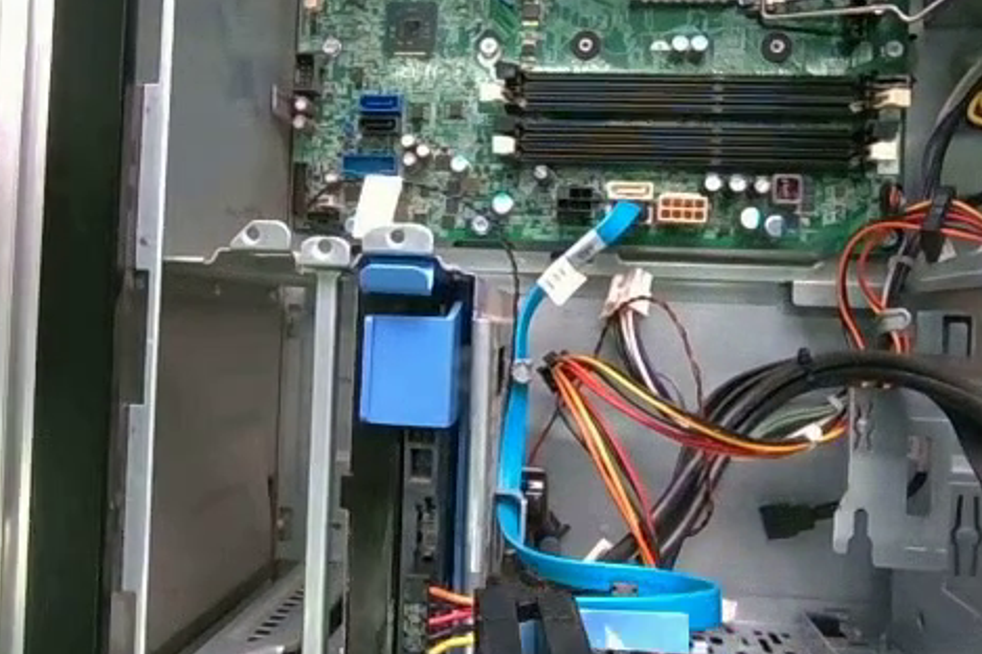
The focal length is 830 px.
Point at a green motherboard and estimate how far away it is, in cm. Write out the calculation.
Pixel: (539, 63)
Edge pixels: (301, 5), (906, 26)
Size in pixels = sqrt((906 - 301)**2 + (26 - 5)**2) = 605 px
Real size ~ 24.0 cm
Distance = focal length * real size / size in pixels = 830 * 24.0 / 605 = 32.9 cm
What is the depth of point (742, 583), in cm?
33.6
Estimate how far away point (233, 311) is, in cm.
29.9
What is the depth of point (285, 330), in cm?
35.7
